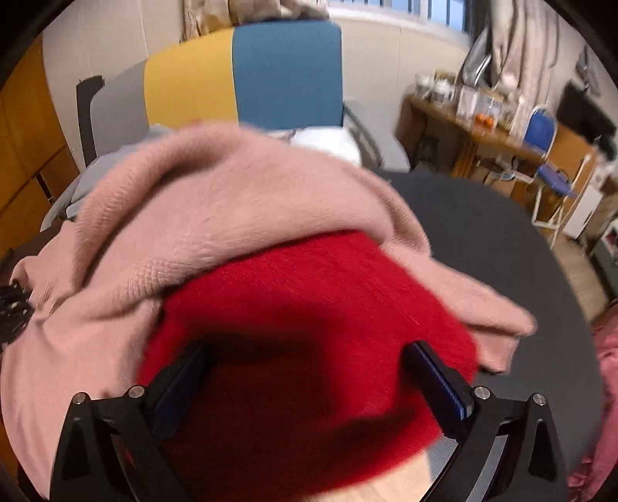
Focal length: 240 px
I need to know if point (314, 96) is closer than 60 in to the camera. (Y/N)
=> Y
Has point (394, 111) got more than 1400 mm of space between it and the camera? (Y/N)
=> N
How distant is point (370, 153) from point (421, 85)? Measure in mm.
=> 714 mm
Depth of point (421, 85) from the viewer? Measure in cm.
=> 78 cm
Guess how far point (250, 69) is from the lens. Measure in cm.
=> 58 cm
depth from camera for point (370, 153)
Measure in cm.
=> 57 cm
